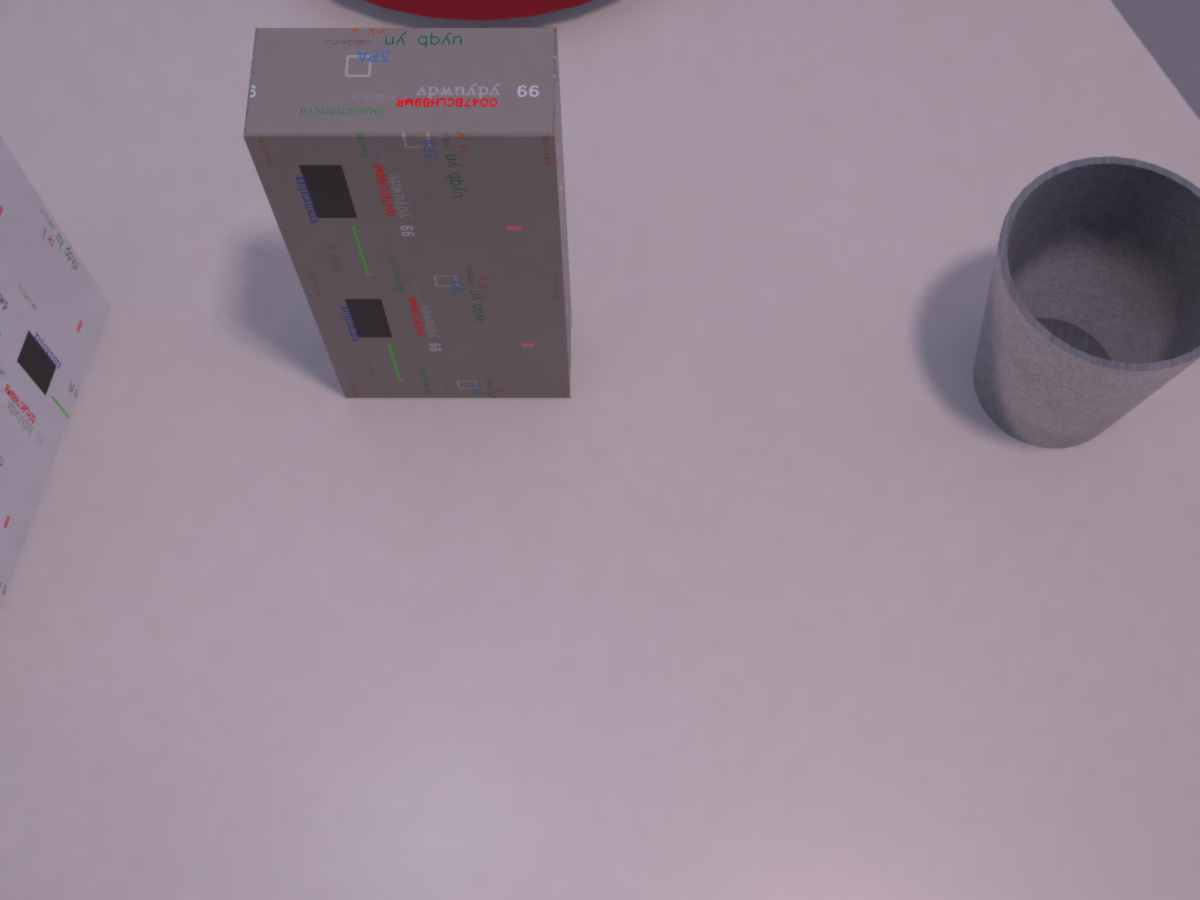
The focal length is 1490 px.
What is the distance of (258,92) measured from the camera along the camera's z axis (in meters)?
0.452

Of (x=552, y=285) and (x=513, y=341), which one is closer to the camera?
(x=552, y=285)

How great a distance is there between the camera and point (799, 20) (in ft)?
2.277

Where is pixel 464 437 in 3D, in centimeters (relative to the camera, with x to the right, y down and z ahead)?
(-5.6, -0.5, 61.3)

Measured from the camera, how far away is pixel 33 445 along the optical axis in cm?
58.9

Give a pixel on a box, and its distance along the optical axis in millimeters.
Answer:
(421, 203), 481 millimeters

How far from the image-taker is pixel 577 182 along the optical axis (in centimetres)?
66.0

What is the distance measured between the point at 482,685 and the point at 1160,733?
0.258m

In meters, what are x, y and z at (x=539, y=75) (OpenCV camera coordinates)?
(-0.018, -0.114, 0.454)

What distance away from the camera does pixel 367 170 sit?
46.4 cm

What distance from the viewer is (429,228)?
1.625 ft

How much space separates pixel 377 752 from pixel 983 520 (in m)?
0.255

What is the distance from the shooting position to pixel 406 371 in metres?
0.596

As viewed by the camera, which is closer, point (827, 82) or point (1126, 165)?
point (1126, 165)

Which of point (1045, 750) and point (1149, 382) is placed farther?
point (1045, 750)

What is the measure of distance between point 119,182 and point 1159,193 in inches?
17.15

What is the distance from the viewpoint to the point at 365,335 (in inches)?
22.33

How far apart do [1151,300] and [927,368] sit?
92 mm
